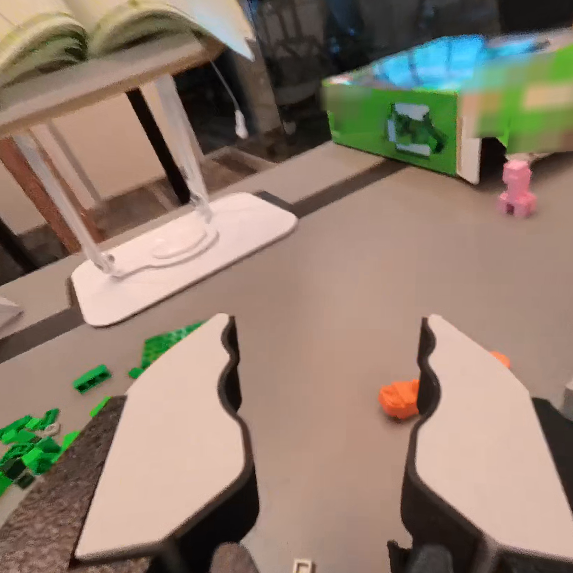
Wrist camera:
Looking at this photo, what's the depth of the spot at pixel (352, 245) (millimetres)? About 354 mm.
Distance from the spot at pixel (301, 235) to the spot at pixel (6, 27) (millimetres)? About 238 mm.
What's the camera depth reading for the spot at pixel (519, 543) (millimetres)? About 52 mm.
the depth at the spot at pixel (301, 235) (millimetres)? About 399 mm.
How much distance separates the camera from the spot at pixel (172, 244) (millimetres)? About 441 mm.
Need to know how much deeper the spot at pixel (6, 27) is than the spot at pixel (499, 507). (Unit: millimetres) About 196 mm.
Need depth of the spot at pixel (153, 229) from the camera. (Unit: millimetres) About 524 mm.
